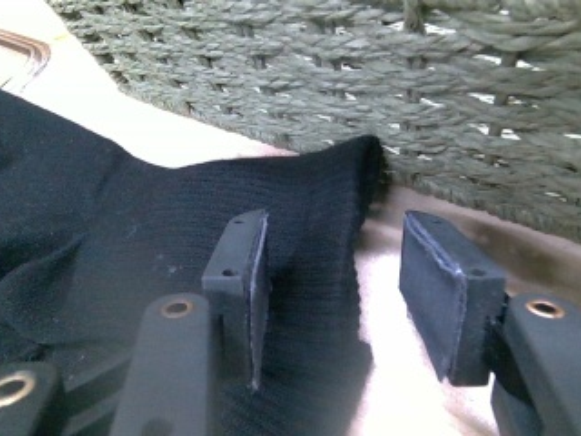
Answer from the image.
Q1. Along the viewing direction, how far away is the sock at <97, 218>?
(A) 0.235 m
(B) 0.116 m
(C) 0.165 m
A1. C

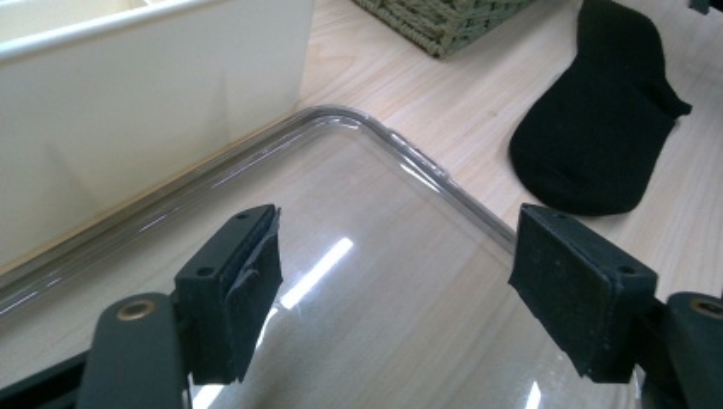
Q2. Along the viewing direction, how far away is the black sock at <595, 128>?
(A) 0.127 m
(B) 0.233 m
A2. B

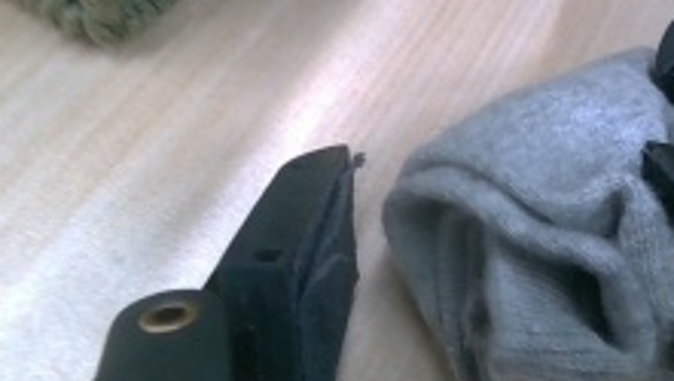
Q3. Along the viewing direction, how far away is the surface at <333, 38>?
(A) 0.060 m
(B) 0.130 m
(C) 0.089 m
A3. B

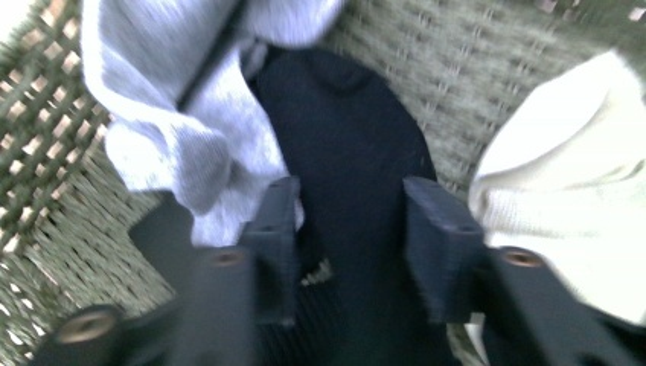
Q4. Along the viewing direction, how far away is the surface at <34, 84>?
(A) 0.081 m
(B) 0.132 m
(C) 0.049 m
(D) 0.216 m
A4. B

